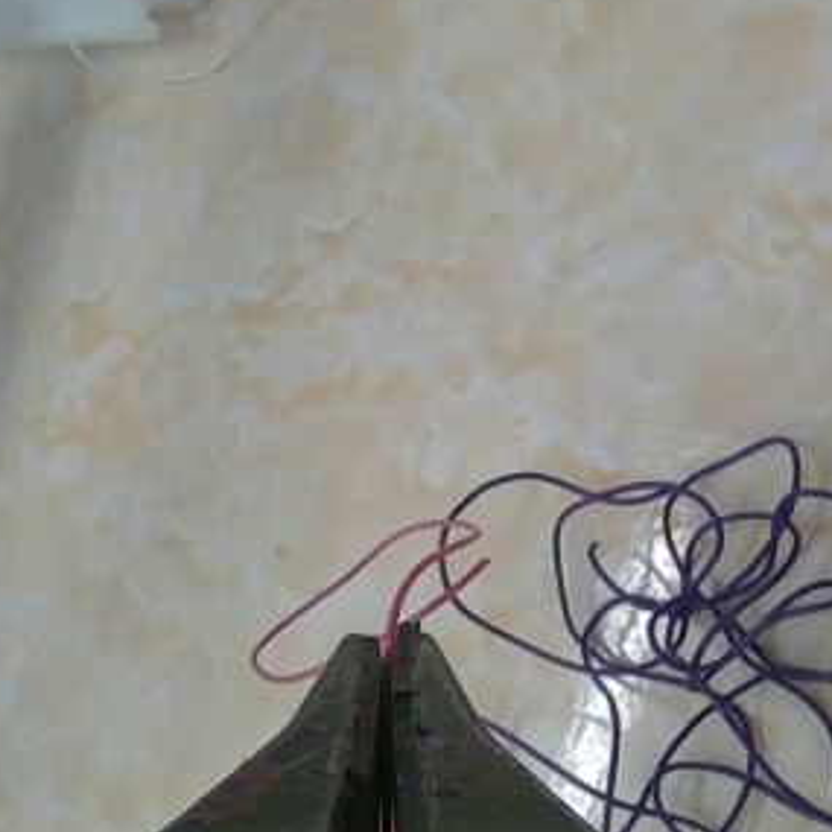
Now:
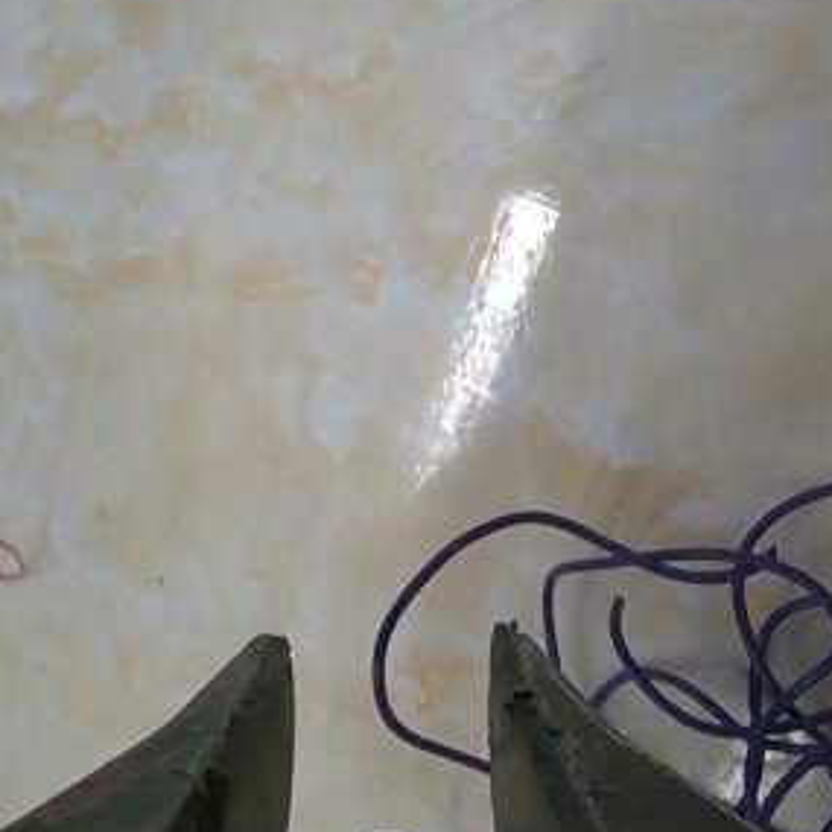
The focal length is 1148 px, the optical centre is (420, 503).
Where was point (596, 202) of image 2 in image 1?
[595, 320]
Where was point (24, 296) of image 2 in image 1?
[245, 417]
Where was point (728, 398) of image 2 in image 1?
[666, 420]
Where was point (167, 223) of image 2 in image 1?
[342, 360]
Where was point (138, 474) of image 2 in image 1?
[308, 521]
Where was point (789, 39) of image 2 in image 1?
[696, 221]
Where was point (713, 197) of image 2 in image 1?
[657, 308]
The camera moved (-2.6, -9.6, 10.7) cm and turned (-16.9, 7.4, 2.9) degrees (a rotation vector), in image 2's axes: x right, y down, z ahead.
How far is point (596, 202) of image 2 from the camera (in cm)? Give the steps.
Same point in image 1: (595, 320)
Lens distortion: small
Without the rotation = (595, 320) rotated by (16.9, -7.4, -2.9) degrees = (435, -58)
Parallax in y = -58 - 202 = -260 px
Pixels from centre = -58 - 503 = -561 px
Depth = (focal length * move down - pixels from centre * move ahead) / parallax = (1148 * (-9.6) - (-561) * 10.7) / (-260) = (-11020.8 - (-6002.7)) / (-260) = -5018.1 / (-260) = 19.3 cm
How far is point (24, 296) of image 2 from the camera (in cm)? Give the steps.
Same point in image 1: (245, 417)
Lens distortion: small
Without the rotation = (245, 417) rotated by (16.9, -7.4, -2.9) degrees = (57, 64)
Parallax in y = 64 - 296 = -232 px
Pixels from centre = 64 - 503 = -439 px
Depth = (focal length * move down - pixels from centre * move ahead) / parallax = (1148 * (-9.6) - (-439) * 10.7) / (-232) = (-11020.8 - (-4697.3)) / (-232) = -6323.5 / (-232) = 27.3 cm
